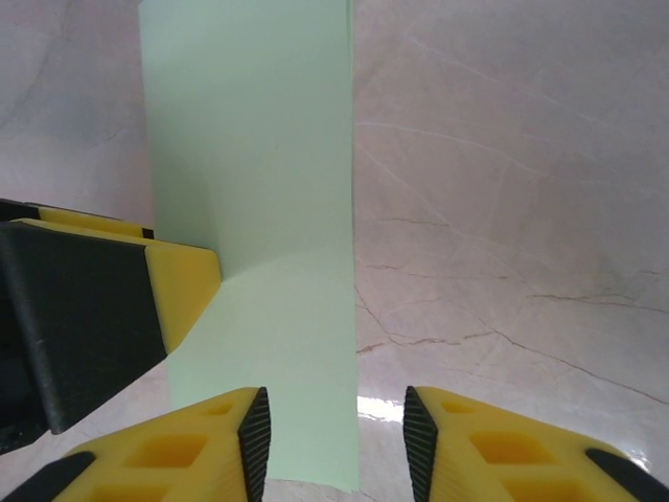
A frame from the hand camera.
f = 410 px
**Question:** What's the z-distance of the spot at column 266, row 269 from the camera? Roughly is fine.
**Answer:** about 17 centimetres

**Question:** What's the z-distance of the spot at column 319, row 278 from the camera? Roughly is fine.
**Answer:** about 16 centimetres

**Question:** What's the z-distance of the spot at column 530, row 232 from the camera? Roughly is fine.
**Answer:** about 12 centimetres

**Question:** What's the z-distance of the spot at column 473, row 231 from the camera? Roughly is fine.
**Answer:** about 13 centimetres

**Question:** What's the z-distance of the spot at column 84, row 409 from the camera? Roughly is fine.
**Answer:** about 12 centimetres

